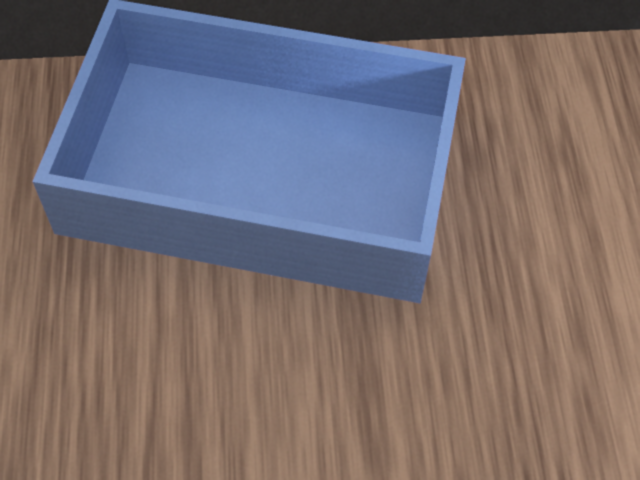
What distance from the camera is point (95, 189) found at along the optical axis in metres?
0.304

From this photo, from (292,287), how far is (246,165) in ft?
0.156

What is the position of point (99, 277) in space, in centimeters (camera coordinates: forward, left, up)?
(32.4, 7.0, -1.2)

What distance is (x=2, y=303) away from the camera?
1.046 feet

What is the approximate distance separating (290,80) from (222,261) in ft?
0.237

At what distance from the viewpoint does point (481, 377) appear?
0.308 metres

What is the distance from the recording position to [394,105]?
0.354 metres

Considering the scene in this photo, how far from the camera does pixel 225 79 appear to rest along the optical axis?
361 millimetres

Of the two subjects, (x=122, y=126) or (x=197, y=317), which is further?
(x=122, y=126)

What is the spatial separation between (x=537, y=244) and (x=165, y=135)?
0.428 ft

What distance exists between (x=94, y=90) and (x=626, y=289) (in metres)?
0.183

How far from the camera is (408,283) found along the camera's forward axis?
0.311 meters

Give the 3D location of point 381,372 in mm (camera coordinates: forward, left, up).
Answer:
(308, -19, -40)

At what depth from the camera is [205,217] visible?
0.302 m

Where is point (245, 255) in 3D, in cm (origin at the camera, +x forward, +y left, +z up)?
(31.7, 2.3, -0.5)

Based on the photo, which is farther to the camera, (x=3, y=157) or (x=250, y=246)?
(x=3, y=157)

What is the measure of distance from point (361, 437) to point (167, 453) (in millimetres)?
57

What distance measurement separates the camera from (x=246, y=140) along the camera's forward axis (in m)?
0.348

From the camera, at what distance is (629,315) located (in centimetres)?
31.9

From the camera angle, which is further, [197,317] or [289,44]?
[289,44]

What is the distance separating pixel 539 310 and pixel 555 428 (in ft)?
0.127
